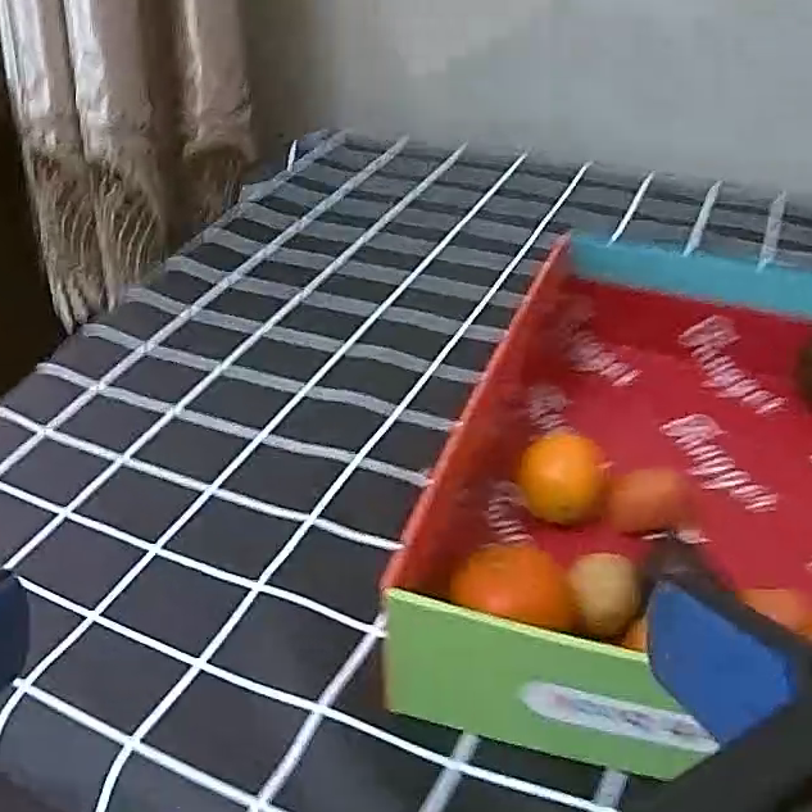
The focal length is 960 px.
The z-distance from the camera to the small round orange fruit @ [561, 476] is 340 mm.
To grasp the small round orange fruit @ [561, 476], the gripper must open about 32 mm.
